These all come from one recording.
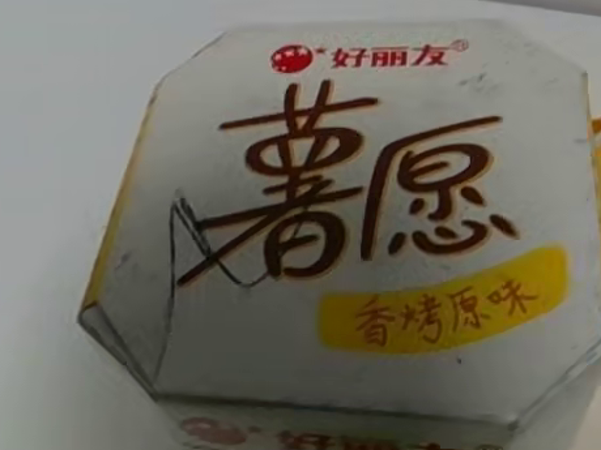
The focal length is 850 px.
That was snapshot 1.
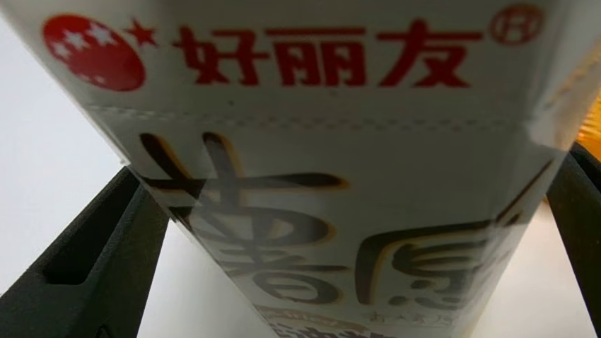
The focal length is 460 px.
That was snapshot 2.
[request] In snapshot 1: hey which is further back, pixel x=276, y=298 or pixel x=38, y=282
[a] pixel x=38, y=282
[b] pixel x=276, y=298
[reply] [a]
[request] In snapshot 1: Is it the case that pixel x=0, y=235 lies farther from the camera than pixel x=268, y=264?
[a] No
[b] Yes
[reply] [b]
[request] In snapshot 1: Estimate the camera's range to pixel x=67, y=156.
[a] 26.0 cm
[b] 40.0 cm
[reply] [b]
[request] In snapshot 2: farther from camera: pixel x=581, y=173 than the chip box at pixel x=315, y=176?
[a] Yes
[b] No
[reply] [a]
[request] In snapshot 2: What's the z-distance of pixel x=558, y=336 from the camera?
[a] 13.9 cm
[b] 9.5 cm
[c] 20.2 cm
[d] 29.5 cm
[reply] [c]
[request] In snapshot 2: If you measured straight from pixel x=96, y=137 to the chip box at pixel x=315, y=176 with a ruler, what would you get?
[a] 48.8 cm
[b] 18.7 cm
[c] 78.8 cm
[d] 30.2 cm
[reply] [d]
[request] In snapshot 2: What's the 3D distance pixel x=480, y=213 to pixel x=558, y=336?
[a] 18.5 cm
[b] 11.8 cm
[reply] [a]
